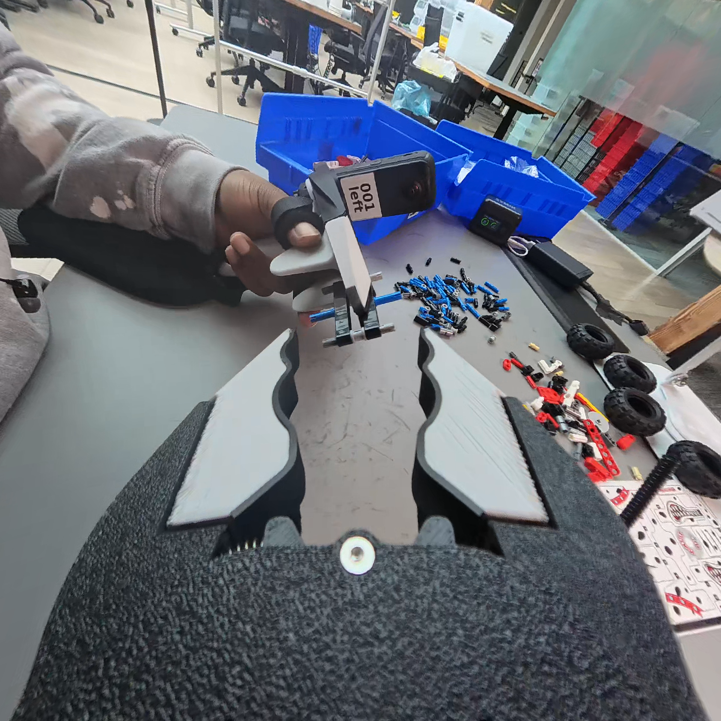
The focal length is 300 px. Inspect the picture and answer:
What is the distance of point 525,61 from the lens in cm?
495.8

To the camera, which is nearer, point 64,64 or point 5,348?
point 5,348

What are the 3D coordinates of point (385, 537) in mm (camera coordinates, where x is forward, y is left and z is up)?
(198, -16, -116)

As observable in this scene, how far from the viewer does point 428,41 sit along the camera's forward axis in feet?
8.597

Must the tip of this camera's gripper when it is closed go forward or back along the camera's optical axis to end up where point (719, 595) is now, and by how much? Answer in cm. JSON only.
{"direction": "forward", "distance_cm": 8.8}

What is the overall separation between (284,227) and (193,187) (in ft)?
0.348

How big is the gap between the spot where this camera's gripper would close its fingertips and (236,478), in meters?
0.098

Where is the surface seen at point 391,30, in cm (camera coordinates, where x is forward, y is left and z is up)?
(425.6, -43.1, 463.7)

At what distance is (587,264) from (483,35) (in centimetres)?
279.3

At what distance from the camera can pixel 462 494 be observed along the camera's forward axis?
0.214 ft

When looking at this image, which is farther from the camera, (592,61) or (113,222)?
(592,61)

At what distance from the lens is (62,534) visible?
0.154 metres

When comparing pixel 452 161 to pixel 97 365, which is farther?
pixel 452 161

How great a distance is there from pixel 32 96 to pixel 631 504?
50.4 cm

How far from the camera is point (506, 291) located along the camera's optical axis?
461 millimetres

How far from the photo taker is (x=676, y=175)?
3377 millimetres

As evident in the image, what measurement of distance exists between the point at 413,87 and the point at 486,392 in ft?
10.461

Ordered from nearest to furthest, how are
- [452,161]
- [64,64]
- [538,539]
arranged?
[538,539] < [452,161] < [64,64]

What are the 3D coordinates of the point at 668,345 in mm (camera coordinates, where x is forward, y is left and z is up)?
(1996, -2033, 100)

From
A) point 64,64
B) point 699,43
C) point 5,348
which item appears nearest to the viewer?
point 5,348

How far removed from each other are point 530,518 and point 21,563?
0.221 m

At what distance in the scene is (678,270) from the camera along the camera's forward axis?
337.8 centimetres

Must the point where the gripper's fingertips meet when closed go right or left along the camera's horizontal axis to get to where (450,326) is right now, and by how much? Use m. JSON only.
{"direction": "right", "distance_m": 0.105}

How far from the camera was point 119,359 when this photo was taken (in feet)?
0.719

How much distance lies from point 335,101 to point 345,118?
0.041m

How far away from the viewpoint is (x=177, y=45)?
10.198 ft

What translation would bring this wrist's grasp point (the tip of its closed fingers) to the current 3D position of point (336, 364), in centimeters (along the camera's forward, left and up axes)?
(12.4, 2.2, -1.8)
